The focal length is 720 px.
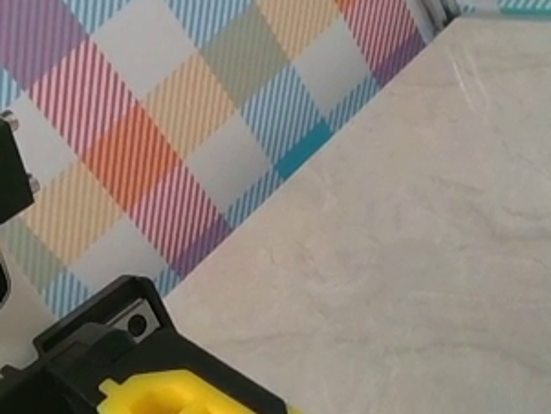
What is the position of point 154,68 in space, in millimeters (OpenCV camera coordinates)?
(-129, -147, 759)

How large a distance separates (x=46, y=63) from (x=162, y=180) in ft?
0.60

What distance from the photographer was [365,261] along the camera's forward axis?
65.4cm

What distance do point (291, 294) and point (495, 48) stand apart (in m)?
0.35

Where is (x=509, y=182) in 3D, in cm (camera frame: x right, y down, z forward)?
(19.6, -2.0, 64.1)

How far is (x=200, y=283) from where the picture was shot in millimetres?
751

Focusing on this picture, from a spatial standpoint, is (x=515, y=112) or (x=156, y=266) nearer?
(x=515, y=112)

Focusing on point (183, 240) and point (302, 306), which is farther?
point (183, 240)

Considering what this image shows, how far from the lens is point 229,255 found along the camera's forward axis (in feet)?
2.50

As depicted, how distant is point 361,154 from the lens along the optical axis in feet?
2.56

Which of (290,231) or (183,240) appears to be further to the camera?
(183,240)

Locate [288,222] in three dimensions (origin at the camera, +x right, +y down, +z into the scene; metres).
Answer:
(0.011, 0.016, 0.753)

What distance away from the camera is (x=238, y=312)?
0.69 m

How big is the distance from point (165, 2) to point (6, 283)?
0.65 metres

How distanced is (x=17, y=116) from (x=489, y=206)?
44.5 centimetres

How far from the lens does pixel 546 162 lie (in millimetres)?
636

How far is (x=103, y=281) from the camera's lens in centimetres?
78.7

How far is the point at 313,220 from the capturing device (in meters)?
0.73

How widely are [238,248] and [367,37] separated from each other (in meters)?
0.33

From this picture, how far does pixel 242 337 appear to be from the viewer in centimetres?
65.6

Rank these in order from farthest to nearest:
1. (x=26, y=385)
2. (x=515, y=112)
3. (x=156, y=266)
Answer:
(x=156, y=266), (x=515, y=112), (x=26, y=385)

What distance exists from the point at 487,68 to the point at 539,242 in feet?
0.87

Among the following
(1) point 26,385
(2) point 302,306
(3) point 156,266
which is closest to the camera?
(1) point 26,385
